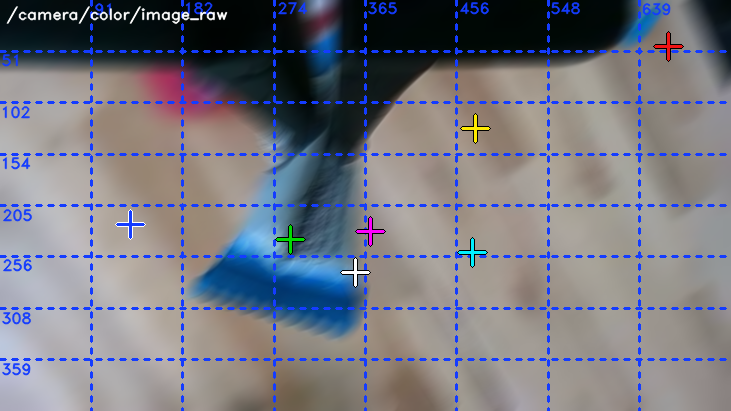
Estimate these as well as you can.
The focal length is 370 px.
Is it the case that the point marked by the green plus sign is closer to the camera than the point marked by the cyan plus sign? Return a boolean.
true
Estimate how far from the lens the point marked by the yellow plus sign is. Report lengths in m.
0.305 meters
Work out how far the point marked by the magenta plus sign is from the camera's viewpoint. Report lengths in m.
0.304 meters
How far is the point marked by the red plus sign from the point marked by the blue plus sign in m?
0.468 meters
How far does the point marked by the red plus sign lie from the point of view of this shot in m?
0.314 meters
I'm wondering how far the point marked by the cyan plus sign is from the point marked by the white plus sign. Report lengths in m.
0.100 meters
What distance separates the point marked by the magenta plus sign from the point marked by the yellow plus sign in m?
0.121 meters
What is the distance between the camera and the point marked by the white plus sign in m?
0.306 meters
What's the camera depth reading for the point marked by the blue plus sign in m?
0.286 meters
